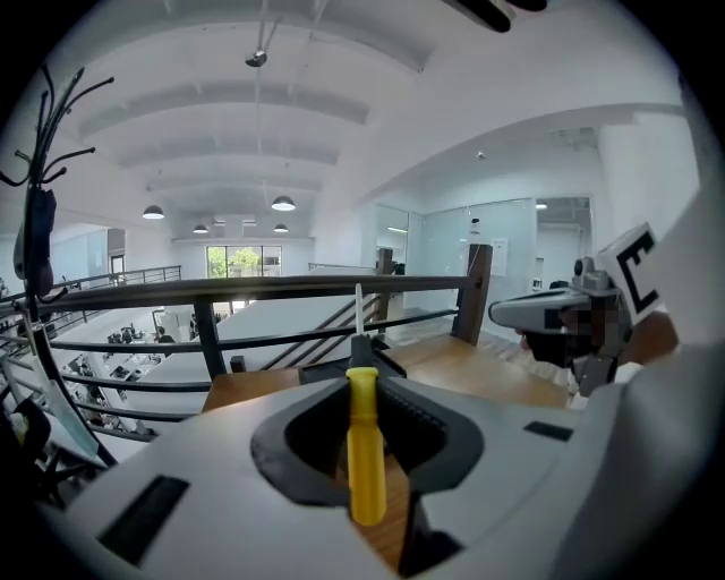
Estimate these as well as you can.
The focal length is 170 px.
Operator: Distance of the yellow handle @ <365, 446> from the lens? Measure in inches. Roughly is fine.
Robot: Close to 3 inches.
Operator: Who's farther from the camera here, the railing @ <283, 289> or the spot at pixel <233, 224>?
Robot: Looks like the spot at pixel <233, 224>.
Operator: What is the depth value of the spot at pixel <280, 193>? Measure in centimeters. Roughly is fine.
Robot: 464 centimeters or so.
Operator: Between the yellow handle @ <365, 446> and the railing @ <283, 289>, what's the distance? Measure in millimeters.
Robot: About 543 millimeters, straight-line.
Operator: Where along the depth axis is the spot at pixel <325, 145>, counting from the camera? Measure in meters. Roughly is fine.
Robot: Roughly 3.07 meters.
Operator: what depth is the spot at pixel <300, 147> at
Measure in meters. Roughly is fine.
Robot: It's roughly 3.04 meters from the lens.
